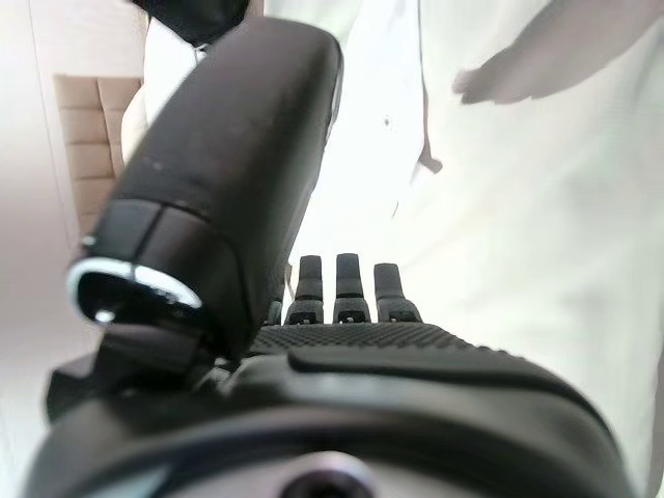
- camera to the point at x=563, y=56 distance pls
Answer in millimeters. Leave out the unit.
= 254
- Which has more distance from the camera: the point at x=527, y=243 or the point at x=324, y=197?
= point at x=324, y=197
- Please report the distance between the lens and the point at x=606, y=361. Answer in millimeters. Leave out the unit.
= 269
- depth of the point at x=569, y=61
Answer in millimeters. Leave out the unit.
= 254
